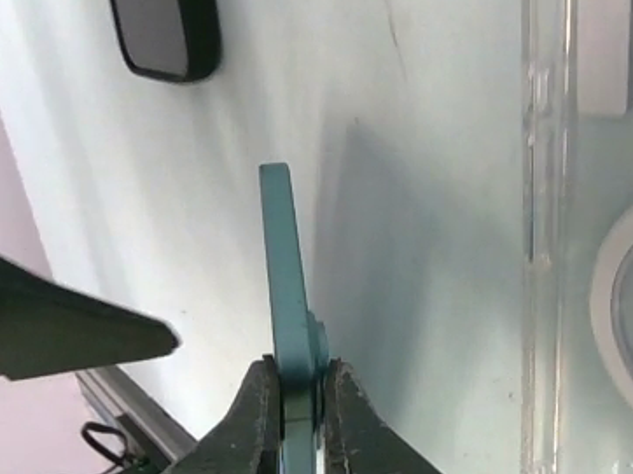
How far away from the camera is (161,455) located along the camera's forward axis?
505 millimetres

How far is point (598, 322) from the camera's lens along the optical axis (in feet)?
0.450

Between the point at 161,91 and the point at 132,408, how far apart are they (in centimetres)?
35.8

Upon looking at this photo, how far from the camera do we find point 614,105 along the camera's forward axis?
0.400 feet

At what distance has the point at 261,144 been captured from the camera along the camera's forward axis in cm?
23.6

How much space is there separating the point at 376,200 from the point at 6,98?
0.535 m

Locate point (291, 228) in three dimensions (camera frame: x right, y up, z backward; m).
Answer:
(-0.006, 0.002, -0.159)

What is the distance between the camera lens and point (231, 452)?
0.092 m

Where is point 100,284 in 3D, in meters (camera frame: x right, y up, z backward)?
(-0.168, -0.037, -0.529)

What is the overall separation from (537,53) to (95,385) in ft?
2.100

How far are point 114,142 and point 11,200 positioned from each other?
1.339 feet

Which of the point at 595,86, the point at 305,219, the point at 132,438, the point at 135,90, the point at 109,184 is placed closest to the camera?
the point at 595,86

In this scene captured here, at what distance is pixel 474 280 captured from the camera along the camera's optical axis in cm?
16.5

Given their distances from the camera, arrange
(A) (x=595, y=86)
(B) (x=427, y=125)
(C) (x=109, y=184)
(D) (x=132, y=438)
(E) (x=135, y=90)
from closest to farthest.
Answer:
(A) (x=595, y=86)
(B) (x=427, y=125)
(E) (x=135, y=90)
(C) (x=109, y=184)
(D) (x=132, y=438)

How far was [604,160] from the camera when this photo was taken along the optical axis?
126 mm

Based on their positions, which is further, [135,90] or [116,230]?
[116,230]

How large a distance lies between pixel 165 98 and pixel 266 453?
23.1cm

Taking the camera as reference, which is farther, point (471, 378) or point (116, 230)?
point (116, 230)

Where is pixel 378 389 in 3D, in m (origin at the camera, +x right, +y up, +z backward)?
(0.020, -0.049, -0.219)

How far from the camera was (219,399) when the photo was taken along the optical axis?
14.41 inches

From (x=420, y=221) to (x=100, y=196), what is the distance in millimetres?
316

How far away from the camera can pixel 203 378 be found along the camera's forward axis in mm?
375

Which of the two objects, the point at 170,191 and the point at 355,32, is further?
the point at 170,191
